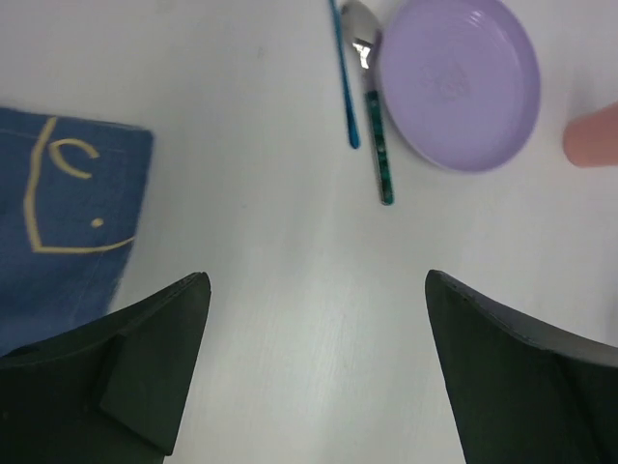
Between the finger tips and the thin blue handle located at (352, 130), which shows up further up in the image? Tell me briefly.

In the image, the thin blue handle located at (352, 130) appears further up.

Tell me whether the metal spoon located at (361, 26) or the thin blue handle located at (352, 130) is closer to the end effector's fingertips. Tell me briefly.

The answer is the thin blue handle.

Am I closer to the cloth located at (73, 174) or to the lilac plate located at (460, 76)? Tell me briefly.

Go with the cloth.

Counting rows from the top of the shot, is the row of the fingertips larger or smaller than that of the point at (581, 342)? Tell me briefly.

The row number is smaller for the fingertips.

